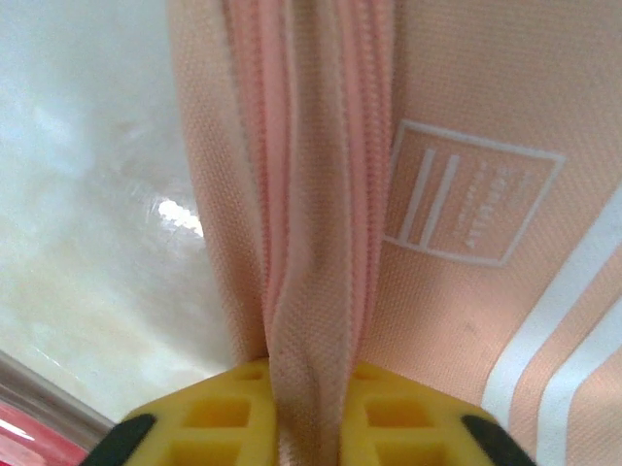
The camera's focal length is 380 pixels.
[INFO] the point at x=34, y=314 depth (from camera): 3.7 inches
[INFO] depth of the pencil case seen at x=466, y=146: 2.8 inches
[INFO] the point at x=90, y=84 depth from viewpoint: 2.9 inches
